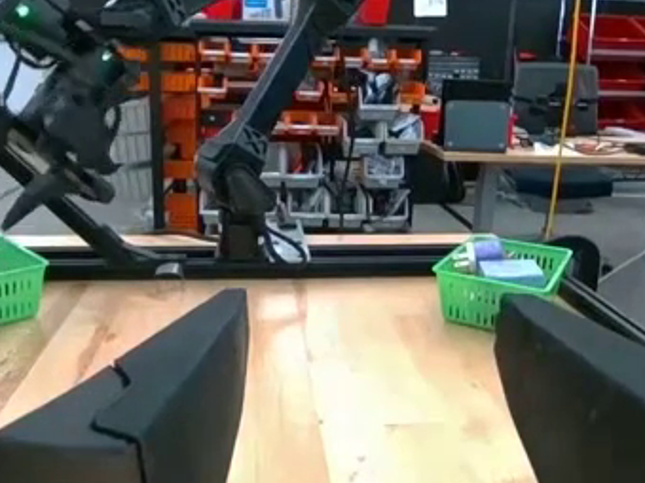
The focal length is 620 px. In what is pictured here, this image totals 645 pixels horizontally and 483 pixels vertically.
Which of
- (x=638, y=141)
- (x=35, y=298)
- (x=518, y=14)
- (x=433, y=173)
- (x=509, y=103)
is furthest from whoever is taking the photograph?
(x=518, y=14)

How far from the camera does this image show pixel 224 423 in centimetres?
8.9

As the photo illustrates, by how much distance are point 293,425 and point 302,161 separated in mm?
2042

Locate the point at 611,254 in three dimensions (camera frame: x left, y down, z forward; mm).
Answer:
(-1658, 73, 3549)

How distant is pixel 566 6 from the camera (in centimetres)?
495.8

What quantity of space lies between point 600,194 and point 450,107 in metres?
1.27

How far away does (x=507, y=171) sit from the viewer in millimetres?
3063

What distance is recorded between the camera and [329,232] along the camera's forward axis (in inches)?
95.09

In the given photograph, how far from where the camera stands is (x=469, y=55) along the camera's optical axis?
16.437 ft

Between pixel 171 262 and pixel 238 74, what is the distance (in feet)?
6.36

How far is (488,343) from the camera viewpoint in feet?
1.94

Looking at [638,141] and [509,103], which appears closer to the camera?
[509,103]

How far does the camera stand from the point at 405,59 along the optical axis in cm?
230.5

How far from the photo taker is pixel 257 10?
2.28 meters

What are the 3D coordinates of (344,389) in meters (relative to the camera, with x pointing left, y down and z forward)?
(-0.017, 0.119, 0.503)

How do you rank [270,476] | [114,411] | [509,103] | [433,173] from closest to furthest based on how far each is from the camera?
[114,411] < [270,476] < [509,103] < [433,173]

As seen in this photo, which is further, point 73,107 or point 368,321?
point 368,321

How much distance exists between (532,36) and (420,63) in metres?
3.17

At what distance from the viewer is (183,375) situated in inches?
2.84

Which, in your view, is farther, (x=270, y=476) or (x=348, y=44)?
(x=348, y=44)

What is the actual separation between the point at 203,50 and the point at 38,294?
2.12 m

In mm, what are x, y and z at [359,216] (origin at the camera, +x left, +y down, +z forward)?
(-144, -99, 2421)

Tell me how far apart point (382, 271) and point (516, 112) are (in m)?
2.47
